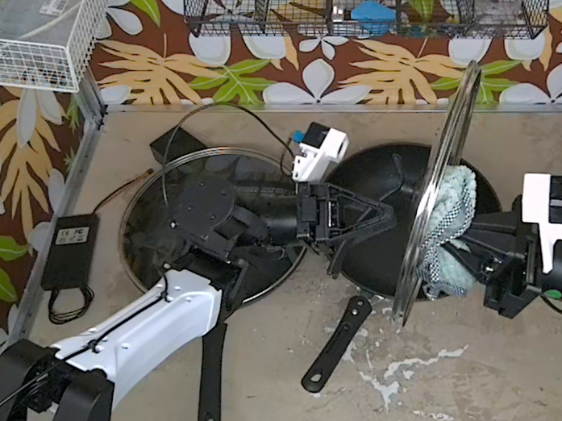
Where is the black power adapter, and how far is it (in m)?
(72, 254), 1.000 m
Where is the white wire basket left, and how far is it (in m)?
(31, 10), 0.873 m
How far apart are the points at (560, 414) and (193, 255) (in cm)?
57.7
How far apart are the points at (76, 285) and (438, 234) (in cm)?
69.4
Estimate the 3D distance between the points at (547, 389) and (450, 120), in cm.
54.5
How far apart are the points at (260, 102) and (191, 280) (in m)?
0.699
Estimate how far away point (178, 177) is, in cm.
118.0
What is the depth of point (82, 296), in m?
0.964
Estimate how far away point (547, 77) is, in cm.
121.7
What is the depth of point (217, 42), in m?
1.143
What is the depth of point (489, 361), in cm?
90.3
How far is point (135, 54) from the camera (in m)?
1.164
